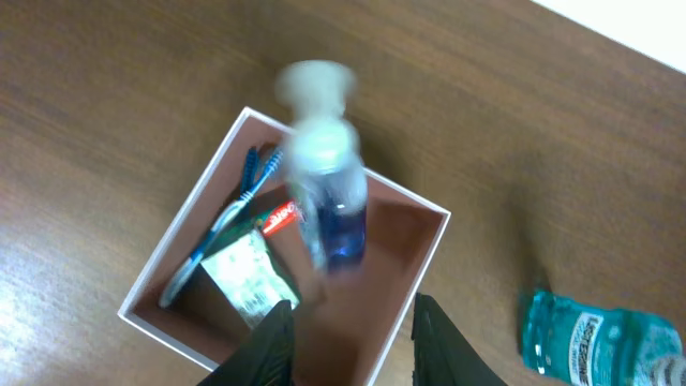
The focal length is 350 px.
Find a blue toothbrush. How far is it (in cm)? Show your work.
Position in the image: (179, 279)
Edges: (159, 305), (281, 151)
Size in the image = √((281 − 159)² + (305 − 151)²) = 196 px
Physical size ≈ 18.3 cm
Distance = focal length × physical size / size in the image = 350 × 18.3 / 196 = 32.7 cm
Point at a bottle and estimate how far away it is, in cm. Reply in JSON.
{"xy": [592, 346], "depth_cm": 26.4}
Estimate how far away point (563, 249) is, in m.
0.37
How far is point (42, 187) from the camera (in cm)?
36.5
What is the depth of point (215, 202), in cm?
32.4
